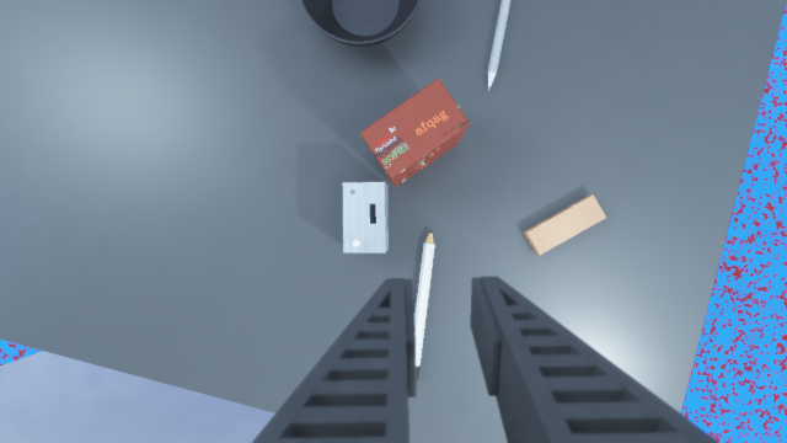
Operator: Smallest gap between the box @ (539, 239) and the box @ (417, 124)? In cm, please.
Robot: 11 cm
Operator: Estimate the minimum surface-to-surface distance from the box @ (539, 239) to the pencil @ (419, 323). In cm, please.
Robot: 9 cm
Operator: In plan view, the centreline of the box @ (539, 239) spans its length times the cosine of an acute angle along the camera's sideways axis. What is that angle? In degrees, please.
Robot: 30°
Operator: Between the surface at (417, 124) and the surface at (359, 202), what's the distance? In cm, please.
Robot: 9 cm
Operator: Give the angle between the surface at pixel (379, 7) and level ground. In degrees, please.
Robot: 0°
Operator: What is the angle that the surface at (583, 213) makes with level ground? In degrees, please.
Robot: 0°
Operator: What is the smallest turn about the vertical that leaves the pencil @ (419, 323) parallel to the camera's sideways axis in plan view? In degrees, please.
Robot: 83°
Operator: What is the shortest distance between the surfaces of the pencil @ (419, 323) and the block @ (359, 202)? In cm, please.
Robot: 3 cm
